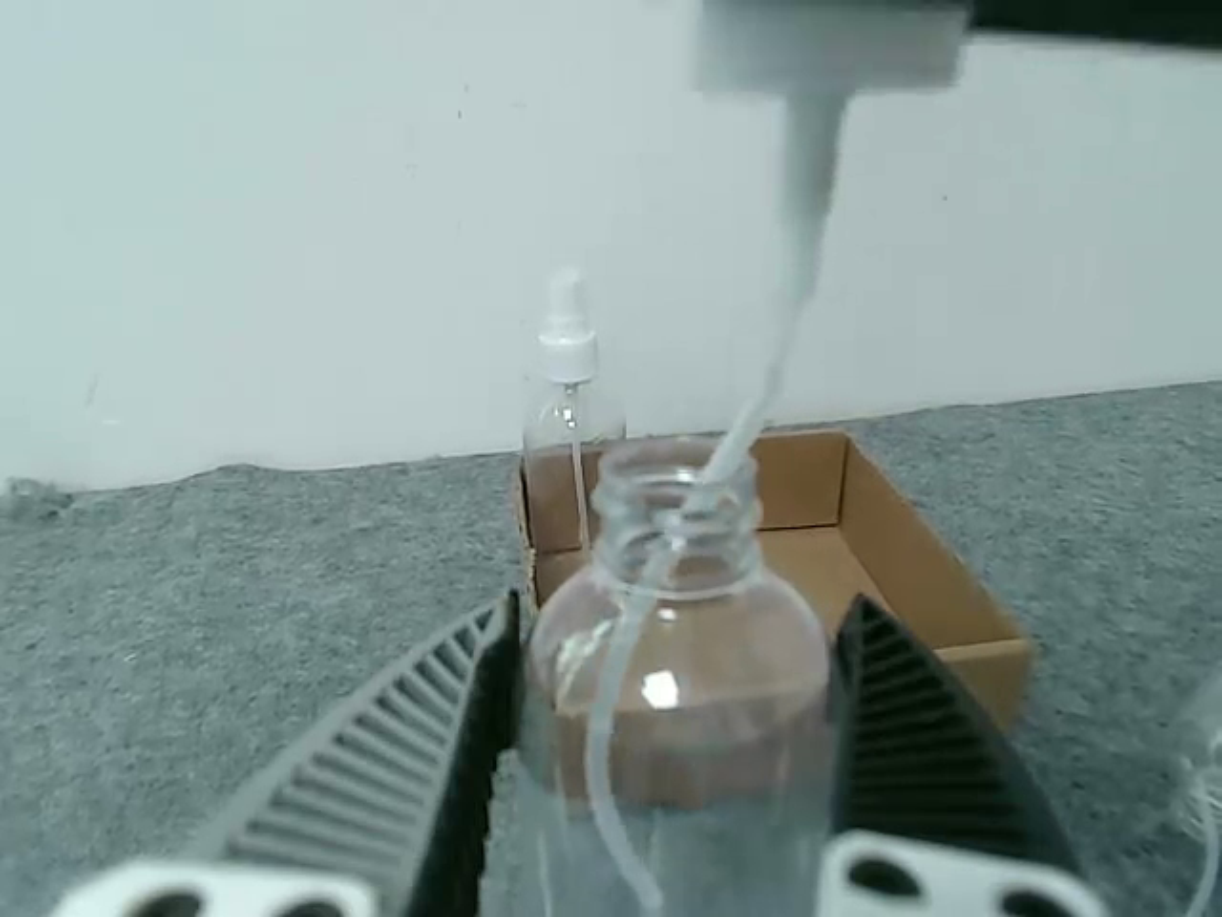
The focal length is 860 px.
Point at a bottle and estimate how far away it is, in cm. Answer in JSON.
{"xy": [722, 740], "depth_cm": 10.9}
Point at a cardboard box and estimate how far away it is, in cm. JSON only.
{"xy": [842, 535], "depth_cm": 47.0}
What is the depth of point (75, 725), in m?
0.380
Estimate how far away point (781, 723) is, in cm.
11.0
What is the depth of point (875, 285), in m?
0.614
